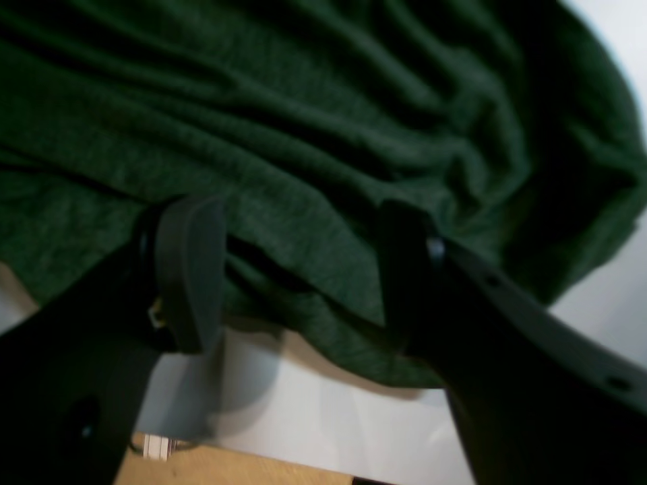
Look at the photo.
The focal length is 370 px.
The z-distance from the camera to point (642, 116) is 0.173 m.
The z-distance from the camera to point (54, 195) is 0.150 m.
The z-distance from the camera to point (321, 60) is 0.166 m.
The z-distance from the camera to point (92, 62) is 0.158 m.
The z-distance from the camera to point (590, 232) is 0.161 m.
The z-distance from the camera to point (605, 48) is 0.161 m.
